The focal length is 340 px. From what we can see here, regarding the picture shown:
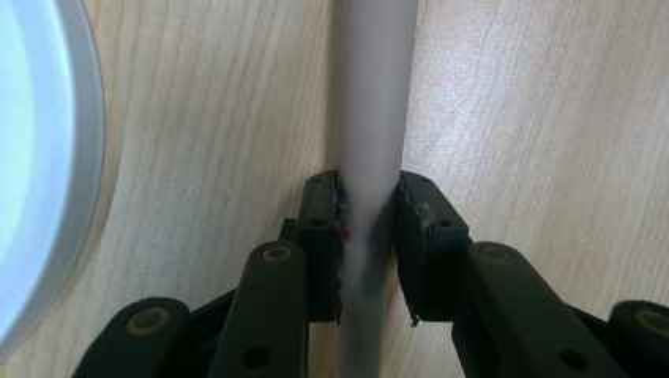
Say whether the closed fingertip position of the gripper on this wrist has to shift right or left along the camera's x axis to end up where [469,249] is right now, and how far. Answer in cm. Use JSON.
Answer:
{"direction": "right", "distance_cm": 1.9}

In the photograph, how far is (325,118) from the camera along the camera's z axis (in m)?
0.109

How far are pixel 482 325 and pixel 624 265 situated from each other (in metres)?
0.086

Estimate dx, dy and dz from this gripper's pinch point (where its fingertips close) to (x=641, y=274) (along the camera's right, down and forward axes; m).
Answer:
(0.094, 0.022, 0.001)

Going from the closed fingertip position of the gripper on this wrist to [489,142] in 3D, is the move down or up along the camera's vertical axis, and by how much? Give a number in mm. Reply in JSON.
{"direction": "up", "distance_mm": 23}

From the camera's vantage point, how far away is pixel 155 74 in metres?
0.107

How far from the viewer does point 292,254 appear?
2.82 inches

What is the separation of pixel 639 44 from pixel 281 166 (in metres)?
0.122

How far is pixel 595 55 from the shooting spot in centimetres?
11.0

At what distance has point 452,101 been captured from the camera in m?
0.110

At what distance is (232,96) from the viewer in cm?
10.8

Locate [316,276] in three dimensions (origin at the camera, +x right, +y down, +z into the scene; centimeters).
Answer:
(-0.4, 1.9, 7.6)

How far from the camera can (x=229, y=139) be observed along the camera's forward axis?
109mm

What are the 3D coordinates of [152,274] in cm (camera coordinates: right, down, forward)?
(-5.9, 2.8, 11.1)

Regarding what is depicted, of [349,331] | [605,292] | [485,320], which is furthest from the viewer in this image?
[605,292]

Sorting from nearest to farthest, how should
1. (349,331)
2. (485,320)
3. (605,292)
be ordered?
1. (485,320)
2. (349,331)
3. (605,292)

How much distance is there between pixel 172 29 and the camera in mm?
107

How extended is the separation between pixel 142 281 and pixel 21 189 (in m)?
0.043

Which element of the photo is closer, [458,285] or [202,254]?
[458,285]

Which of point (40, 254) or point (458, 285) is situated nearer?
point (458, 285)

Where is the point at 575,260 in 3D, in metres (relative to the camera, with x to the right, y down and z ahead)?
(0.081, 0.024, 0.114)

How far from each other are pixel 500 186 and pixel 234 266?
0.091m

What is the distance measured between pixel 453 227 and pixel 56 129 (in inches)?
4.34

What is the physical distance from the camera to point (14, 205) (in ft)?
0.321

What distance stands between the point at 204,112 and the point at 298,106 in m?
0.030

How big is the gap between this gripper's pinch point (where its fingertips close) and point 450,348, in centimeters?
5.5
